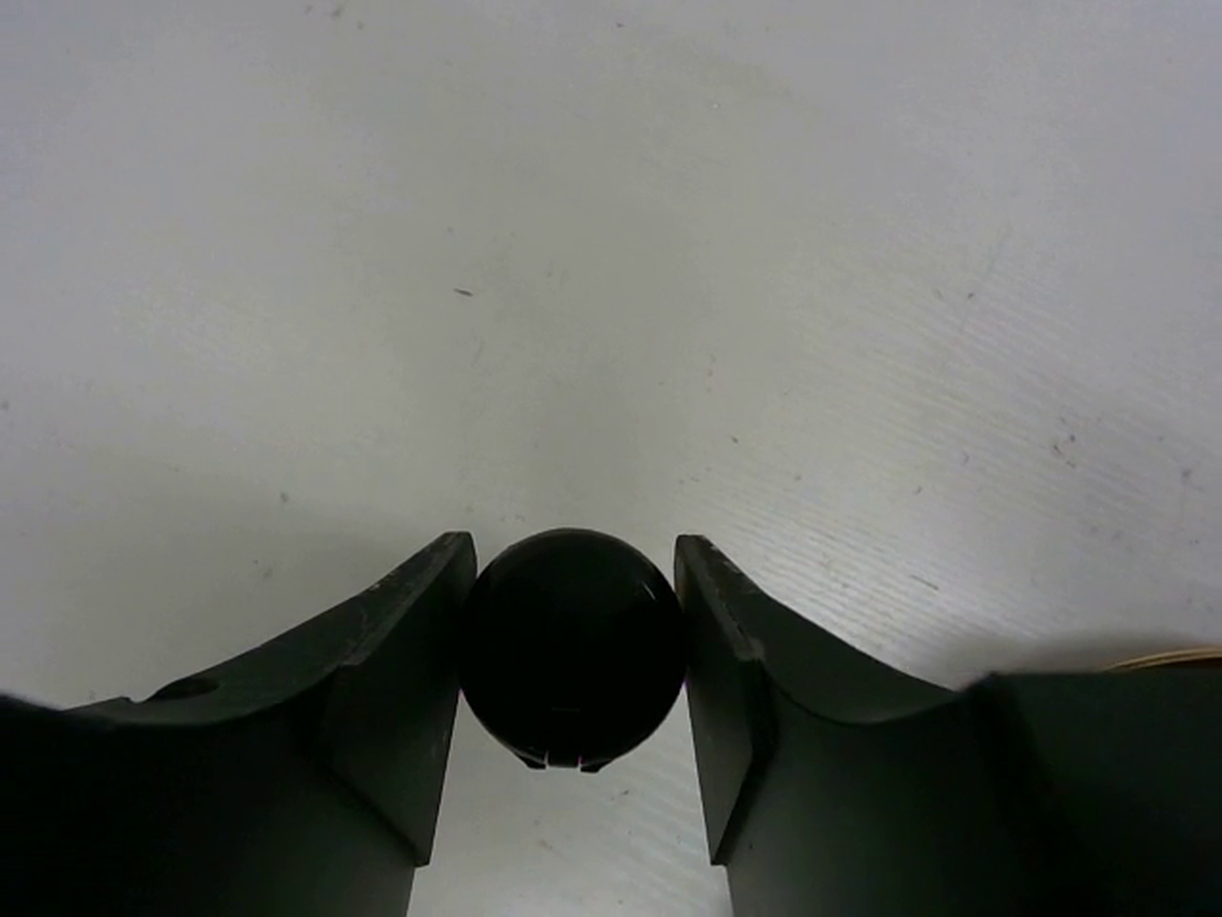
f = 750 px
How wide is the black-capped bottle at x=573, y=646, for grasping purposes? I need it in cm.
3.9

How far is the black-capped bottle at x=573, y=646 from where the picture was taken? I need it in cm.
12.8

